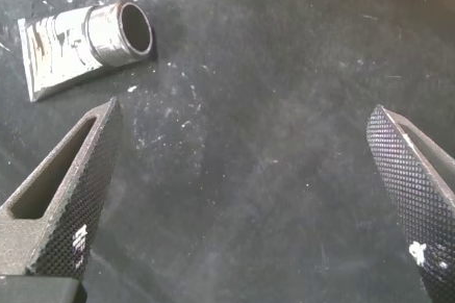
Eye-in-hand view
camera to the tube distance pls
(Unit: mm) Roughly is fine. 254 millimeters
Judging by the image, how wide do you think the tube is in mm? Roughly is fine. 50 millimeters
